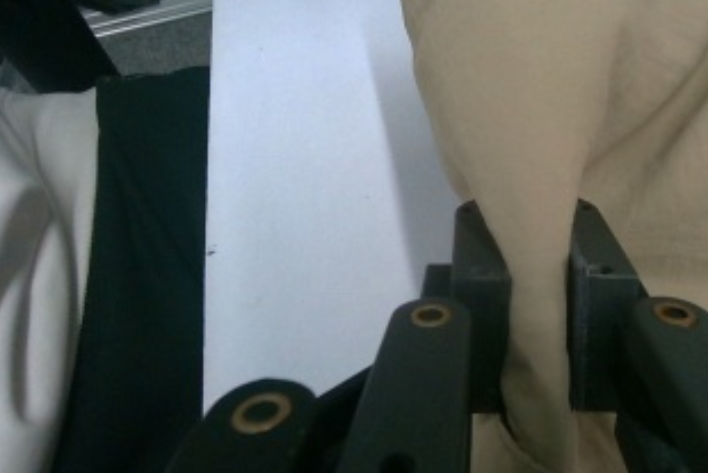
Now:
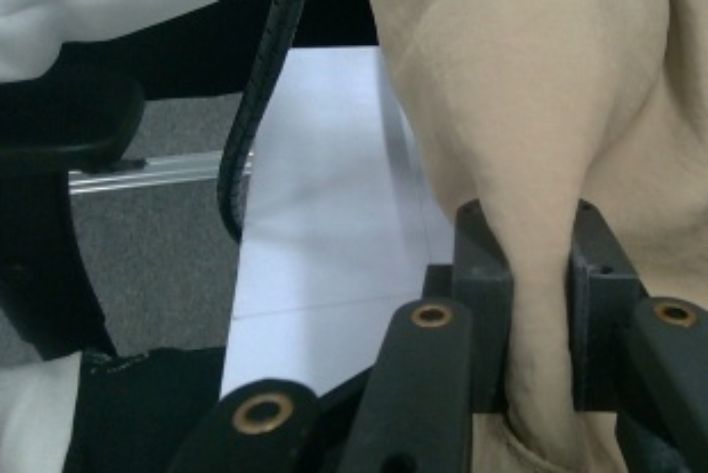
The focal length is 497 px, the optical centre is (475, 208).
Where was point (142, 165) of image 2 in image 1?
[158, 0]
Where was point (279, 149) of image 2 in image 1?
out of view
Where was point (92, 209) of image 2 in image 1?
[121, 50]
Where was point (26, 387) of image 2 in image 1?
[45, 100]
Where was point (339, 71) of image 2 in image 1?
out of view
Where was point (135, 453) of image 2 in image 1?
[161, 147]
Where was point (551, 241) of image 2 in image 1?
moved
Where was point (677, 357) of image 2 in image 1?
on the gripper
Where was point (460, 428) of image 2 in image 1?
on the gripper
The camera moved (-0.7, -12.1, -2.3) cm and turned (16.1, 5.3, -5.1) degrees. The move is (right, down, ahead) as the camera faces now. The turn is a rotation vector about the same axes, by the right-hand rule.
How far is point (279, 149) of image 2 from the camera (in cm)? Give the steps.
Match in image 1: out of view, so can't triangulate
Estimated depth ≈ 33.6 cm
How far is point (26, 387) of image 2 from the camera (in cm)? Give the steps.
Match in image 1: (45, 100)
Lens distortion: small
With the camera's turn undone = (45, 100) rotated by (-16.1, -5.3, 5.1) degrees = (-20, 196)
Shift in y = 196 - 387 = -191 px
Pixels from centre = 196 - 208 = -12 px
Depth = (focal length × move down - pixels from centre × move ahead) / shift = (497 × (-12.1) - (-12) × (-2.3)) / (-191) = (-6013.7 - 27.6) / (-191) = -6041.3 / (-191) = 31.6 cm
